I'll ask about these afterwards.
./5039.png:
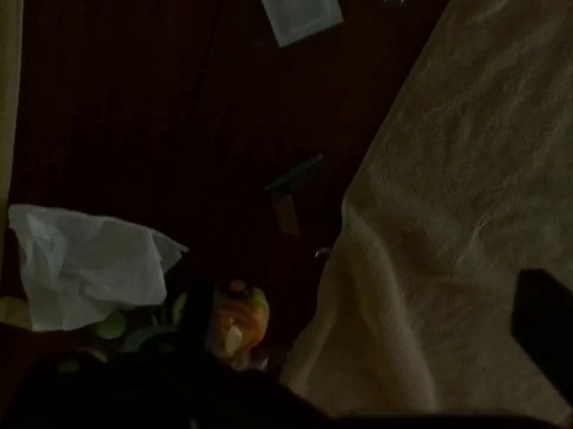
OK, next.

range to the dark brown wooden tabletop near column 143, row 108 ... 54 cm
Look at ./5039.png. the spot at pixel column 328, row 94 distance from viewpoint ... 56 cm
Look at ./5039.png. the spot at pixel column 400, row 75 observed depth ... 55 cm
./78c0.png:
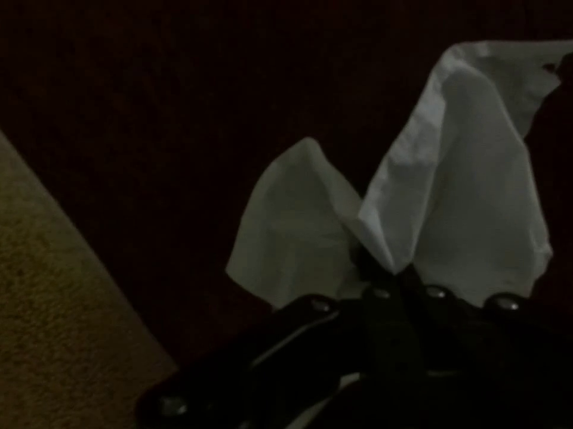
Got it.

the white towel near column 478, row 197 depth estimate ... 15 cm
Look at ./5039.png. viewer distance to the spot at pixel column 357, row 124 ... 58 cm
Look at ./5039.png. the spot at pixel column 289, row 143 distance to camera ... 59 cm
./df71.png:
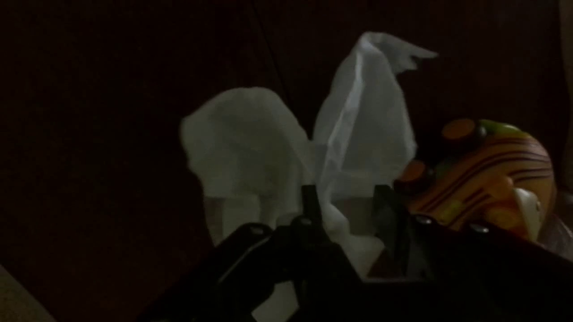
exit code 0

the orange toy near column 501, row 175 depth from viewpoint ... 19 cm
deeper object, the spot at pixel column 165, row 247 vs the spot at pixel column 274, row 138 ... The spot at pixel column 165, row 247
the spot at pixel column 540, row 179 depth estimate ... 20 cm
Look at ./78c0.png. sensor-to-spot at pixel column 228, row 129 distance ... 15 cm
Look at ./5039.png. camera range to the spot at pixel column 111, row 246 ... 63 cm
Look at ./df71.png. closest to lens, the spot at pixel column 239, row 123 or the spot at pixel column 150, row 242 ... The spot at pixel column 239, row 123
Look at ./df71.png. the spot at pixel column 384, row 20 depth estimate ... 19 cm
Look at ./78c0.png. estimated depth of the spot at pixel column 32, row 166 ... 14 cm
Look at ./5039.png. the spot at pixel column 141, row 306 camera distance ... 70 cm
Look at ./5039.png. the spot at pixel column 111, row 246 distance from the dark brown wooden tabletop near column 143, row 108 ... 18 cm
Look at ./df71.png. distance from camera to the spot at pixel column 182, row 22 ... 16 cm
